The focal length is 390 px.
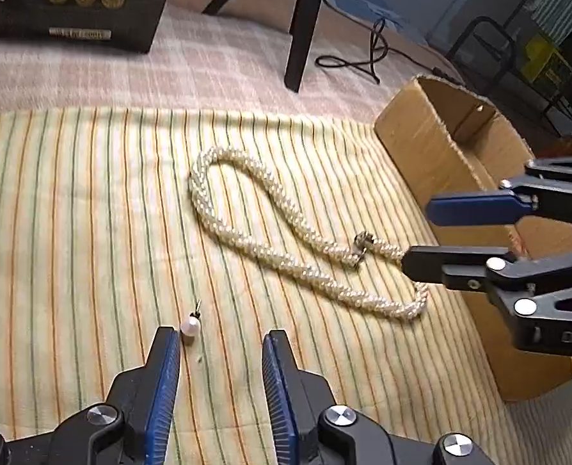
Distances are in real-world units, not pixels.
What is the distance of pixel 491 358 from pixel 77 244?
0.897 feet

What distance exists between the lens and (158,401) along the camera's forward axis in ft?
0.266

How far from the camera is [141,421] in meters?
0.071

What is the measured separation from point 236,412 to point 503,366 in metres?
0.196

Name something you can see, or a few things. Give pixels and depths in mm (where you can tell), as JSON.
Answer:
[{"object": "single pearl earring", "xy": [188, 330]}, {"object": "white pearl necklace", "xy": [279, 227]}, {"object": "open cardboard box", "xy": [465, 168], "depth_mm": 249}, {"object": "tripod", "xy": [305, 2], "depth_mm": 296}]

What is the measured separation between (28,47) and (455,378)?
368mm

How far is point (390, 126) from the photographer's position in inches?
12.48

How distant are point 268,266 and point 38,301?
0.379 ft

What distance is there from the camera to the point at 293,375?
0.095 m

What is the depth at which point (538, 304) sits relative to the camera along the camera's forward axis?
122 mm

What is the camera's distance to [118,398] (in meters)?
0.080

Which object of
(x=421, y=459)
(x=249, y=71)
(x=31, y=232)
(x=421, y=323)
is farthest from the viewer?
(x=249, y=71)

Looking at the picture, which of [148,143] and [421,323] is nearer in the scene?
[148,143]

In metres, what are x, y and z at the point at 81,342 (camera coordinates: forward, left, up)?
(0.142, 0.083, -0.046)

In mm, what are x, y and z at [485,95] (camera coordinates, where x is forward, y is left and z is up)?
(1707, -1021, 667)

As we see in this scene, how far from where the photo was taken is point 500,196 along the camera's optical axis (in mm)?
184

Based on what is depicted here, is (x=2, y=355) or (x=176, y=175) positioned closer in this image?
(x=2, y=355)

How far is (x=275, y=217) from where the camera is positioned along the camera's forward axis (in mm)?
228
